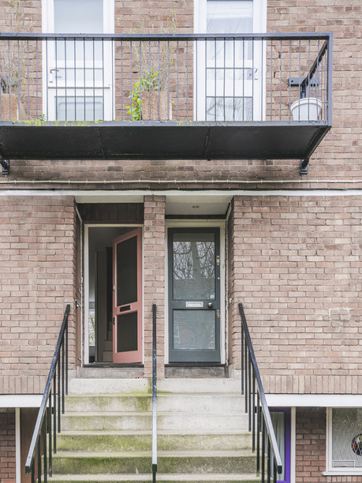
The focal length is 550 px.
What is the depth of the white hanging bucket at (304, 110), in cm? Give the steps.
Edges: (290, 107), (322, 107)
Real span ≈ 33.6 cm
Apparent span = 322 - 290 = 32 px
Depth = focal length * real span / apparent span = 550 * 33.6 / 32 = 577.5 cm
